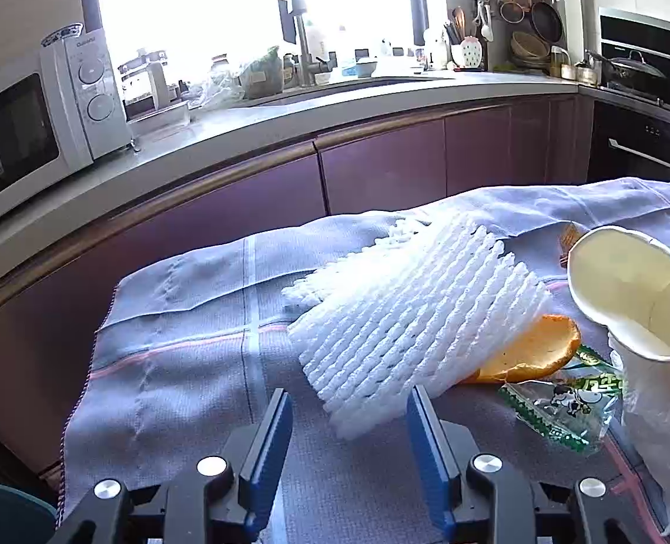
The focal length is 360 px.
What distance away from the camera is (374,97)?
23.31 inches

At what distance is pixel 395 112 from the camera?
643 mm

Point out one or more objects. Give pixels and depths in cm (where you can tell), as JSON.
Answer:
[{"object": "grey-lilac checked cloth", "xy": [180, 349], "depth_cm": 20.9}, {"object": "white foam fruit net", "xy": [415, 325]}, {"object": "thin clear plastic bag", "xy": [659, 443]}, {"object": "orange peel", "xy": [539, 352], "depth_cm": 16.0}, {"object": "green printed snack wrapper", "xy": [562, 402], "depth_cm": 13.1}, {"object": "white paper cup", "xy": [633, 302], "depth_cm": 12.5}]

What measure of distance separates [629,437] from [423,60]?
1.67 meters

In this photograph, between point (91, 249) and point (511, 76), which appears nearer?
point (91, 249)

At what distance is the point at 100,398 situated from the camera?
0.19 metres

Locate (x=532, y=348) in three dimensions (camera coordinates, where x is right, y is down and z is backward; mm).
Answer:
(101, 37, -163)

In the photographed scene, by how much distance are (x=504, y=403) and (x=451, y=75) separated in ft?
4.10

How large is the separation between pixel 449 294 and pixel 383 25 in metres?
1.61

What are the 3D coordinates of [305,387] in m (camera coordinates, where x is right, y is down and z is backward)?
(-0.016, 0.060, -0.181)

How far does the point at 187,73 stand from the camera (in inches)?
36.24

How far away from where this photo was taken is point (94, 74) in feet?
1.49

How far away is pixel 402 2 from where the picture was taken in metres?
1.32

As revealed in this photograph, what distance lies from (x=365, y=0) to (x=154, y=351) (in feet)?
5.21

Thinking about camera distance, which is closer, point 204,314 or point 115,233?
point 204,314

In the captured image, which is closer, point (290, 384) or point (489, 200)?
point (290, 384)

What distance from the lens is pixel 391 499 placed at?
0.423 ft

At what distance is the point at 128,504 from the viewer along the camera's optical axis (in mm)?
60
